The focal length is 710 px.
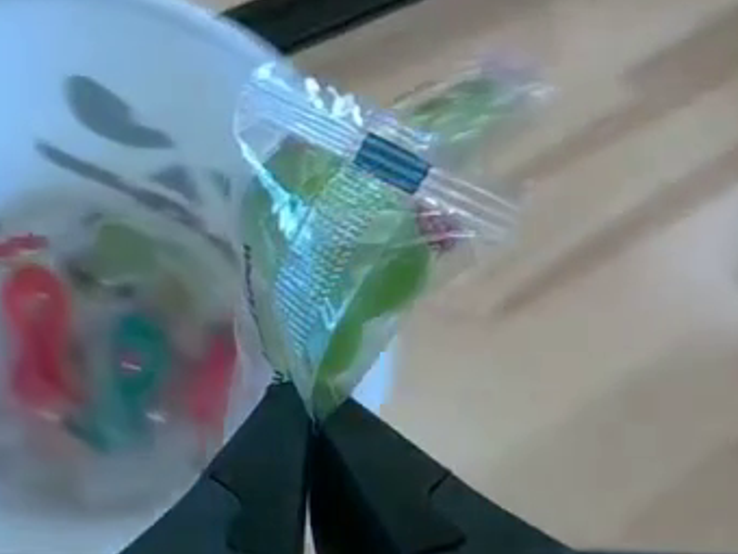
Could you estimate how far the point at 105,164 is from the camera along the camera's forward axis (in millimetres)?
225

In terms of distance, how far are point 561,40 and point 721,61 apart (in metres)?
0.083

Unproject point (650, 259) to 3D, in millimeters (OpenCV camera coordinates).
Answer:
(119, -7, 330)

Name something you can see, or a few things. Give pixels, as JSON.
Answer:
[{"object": "clear-wrapped green candy", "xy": [339, 246]}]

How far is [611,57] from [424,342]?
16.5cm

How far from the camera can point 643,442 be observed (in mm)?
309

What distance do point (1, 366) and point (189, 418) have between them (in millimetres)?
66

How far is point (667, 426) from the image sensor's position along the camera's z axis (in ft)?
1.030

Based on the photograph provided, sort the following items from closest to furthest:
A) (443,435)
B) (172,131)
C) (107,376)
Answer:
1. (172,131)
2. (107,376)
3. (443,435)

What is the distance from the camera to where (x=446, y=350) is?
290 millimetres

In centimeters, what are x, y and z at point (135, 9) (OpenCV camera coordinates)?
(-5.5, -6.4, 16.1)

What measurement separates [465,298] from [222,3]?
155 mm

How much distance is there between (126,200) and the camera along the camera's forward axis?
238 mm

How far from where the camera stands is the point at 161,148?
0.215 m

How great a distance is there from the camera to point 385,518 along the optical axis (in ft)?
0.218

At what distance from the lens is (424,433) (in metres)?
0.280

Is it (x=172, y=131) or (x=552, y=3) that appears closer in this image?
(x=172, y=131)

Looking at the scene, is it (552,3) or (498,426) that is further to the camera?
(552,3)
